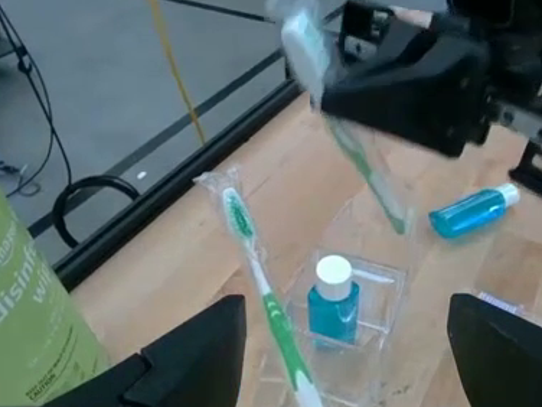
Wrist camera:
Relative to the small blue bottle near <482, 207>, is a rightward gripper move in the camera view a move toward or away from it?
Options: toward | away from
toward
Scanning upward from the bottom edge of the image, which of the small blue bottle near <482, 207> or the white cap near <335, 269> do you hit last?
Options: the small blue bottle | the white cap
the small blue bottle
From the camera's view, is it untrue that the small blue bottle near <482, 207> is not to the left of the white cap near <335, 269>?
Options: yes | no
no
